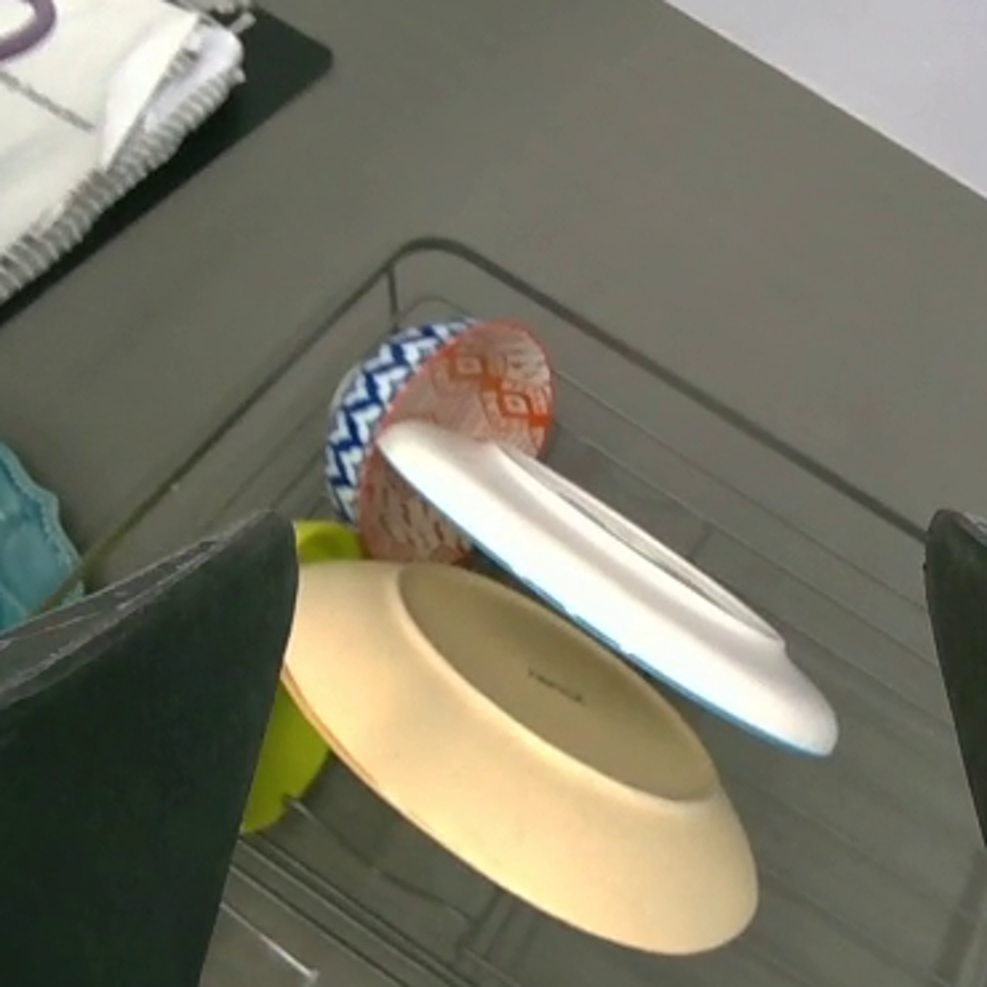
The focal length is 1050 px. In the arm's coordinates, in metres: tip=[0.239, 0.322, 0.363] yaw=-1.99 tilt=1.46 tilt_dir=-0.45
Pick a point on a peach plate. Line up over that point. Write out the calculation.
Peach plate: pixel (532, 769)
Spot straight below the gripper: (477, 796)
Gap right in the picture ≈ 0.015 m
Gap up in the picture ≈ 0.010 m
Picture right, in the arm's axes = (cos(yaw), sin(yaw)) = (cos(-1.99), sin(-1.99)) = (-0.407, -0.913)
Picture up, in the arm's axes = (-sin(yaw), cos(yaw)) = (0.913, -0.407)
Move = gap right × picture right + gap up × picture up = 0.015 × (-0.407, -0.913) + 0.010 × (0.913, -0.407) = (0.003, -0.018) m
New position = tip + move = (0.239, 0.322) + (0.003, -0.018) = (0.242, 0.304) m
Distance to move = √(0.003² + (-0.018)²) = 0.018 m
Already lined up (within 0.02 m)? 0.018 < 0.02, so yes
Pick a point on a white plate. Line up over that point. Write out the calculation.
White plate: pixel (612, 582)
Spot straight below the gripper: (477, 796)
Gap right in the picture ≈ 0.034 m
Gap up in the picture ≈ 0.060 m
Picture right, in the arm's axes = (cos(yaw), sin(yaw)) = (cos(-1.99), sin(-1.99)) = (-0.407, -0.913)
Picture up, in the arm's axes = (-sin(yaw), cos(yaw)) = (0.913, -0.407)
Move = gap right × picture right + gap up × picture up = 0.034 × (-0.407, -0.913) + 0.060 × (0.913, -0.407) = (0.041, -0.055) m
New position = tip + move = (0.239, 0.322) + (0.041, -0.055) = (0.280, 0.267) m
Distance to move = √(0.041² + (-0.055)²) = 0.069 m
Already lined up (within 0.02 m)? 0.069 ≥ 0.02, so no
